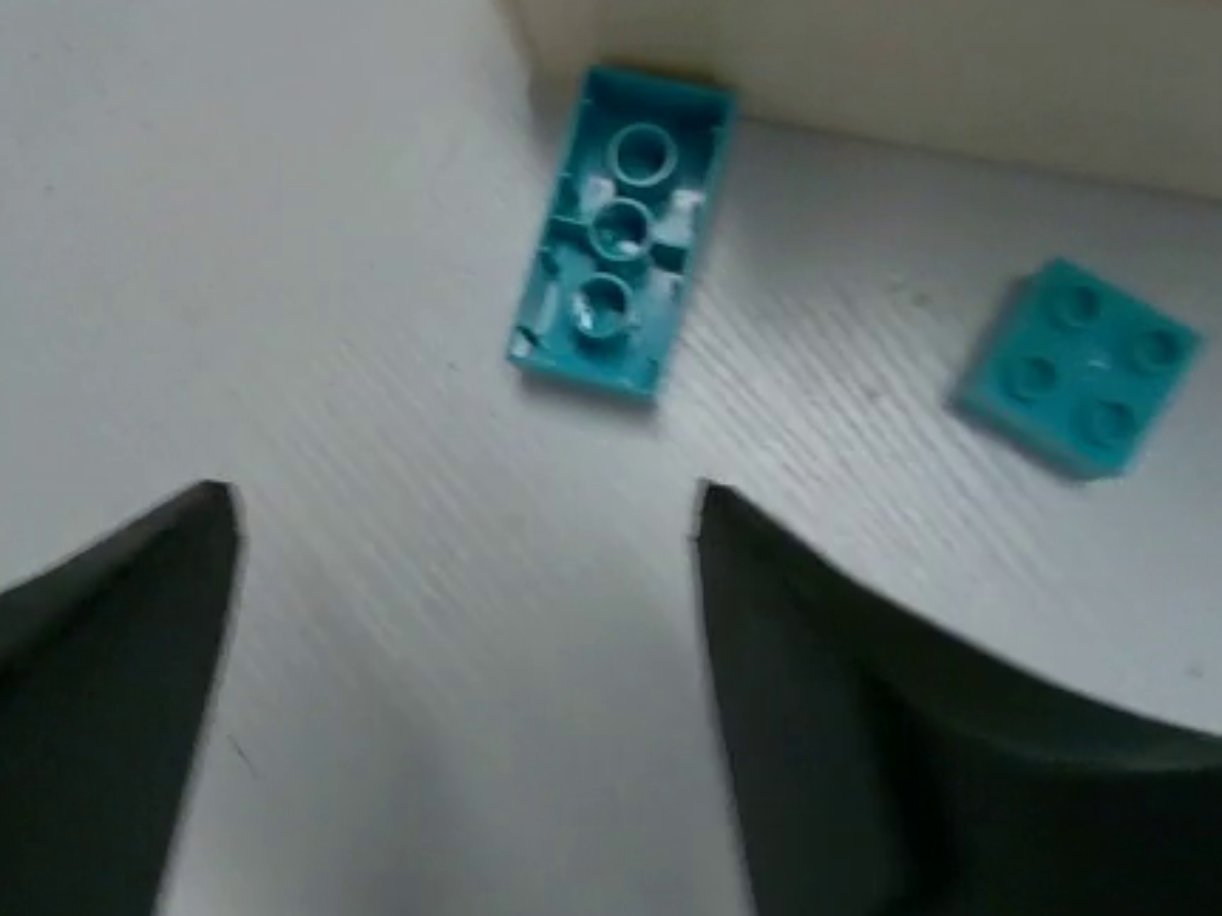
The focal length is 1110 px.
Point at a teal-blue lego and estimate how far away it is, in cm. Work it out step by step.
Position in the image: (608, 285)
Opposite edges: (579, 385), (665, 79)
Span in the image = √((665 − 579)² + (385 − 79)²) = 318 px
True span ≈ 6.3 cm
Distance from the camera = focal length × true span / span in the image = 1110 × 6.3 / 318 = 22.0 cm
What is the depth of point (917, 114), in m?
0.219
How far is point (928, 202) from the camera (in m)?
0.235
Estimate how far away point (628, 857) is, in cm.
22.9
